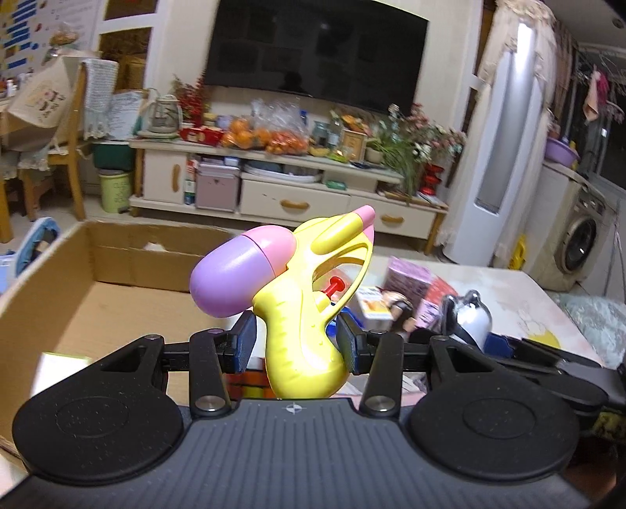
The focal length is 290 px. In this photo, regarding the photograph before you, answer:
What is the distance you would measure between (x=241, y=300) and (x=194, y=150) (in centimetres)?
128.7

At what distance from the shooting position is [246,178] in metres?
1.300

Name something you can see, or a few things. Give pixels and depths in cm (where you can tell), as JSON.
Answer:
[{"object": "yellow water pistol", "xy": [301, 298]}, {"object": "worktop", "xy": [520, 298], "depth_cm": 54.4}]

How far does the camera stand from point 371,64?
50.41 inches

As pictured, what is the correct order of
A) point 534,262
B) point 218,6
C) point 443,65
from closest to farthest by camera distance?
1. point 218,6
2. point 443,65
3. point 534,262

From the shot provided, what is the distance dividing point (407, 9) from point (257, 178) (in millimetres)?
1301

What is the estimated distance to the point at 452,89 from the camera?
135.6 cm

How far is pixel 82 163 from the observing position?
52.53 inches

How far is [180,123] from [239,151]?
1.245 feet

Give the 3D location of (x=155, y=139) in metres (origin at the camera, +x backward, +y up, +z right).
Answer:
(-1.247, 0.552, -0.691)

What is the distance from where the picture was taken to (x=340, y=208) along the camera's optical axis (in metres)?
1.380

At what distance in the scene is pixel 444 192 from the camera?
1637 millimetres

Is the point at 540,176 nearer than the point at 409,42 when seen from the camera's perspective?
No

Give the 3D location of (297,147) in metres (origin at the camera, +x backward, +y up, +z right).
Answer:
(-1.253, 0.469, -0.001)

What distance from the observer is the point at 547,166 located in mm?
1437

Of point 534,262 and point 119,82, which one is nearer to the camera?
point 119,82

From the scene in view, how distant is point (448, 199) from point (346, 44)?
3.419 feet

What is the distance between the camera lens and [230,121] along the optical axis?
1.303 m
